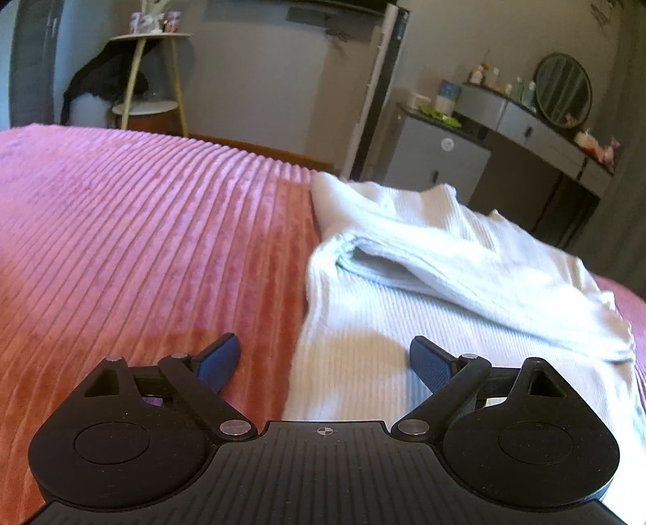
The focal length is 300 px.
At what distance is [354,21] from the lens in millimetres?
1165

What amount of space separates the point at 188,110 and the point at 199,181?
1676 mm

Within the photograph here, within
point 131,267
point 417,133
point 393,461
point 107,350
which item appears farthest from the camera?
point 417,133

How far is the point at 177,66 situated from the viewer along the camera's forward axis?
1.260 meters

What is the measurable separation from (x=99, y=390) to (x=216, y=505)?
5.6 cm

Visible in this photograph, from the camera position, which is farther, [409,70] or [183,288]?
[409,70]

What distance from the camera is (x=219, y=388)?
0.365 ft

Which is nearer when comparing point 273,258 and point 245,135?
point 273,258

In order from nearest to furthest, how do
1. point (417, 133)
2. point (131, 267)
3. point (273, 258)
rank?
point (131, 267) → point (273, 258) → point (417, 133)

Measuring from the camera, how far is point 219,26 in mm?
1208

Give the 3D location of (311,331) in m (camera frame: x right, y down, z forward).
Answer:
(-0.006, 0.032, 0.148)

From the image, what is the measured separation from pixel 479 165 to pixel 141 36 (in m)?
1.647

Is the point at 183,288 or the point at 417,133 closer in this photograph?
the point at 183,288

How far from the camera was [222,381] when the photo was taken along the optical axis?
4.50 inches

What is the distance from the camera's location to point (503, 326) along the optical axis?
186 millimetres

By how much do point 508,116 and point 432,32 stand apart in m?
0.598

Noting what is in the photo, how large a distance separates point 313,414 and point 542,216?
2140 mm

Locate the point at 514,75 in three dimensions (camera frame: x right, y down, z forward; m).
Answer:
(1.012, -1.015, 1.136)

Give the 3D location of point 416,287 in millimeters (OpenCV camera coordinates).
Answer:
(61, 14, 195)

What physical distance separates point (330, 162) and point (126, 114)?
3.745ft

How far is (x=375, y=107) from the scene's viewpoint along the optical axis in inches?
45.63

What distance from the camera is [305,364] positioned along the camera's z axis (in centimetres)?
13.5

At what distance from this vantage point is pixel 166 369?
0.081 meters
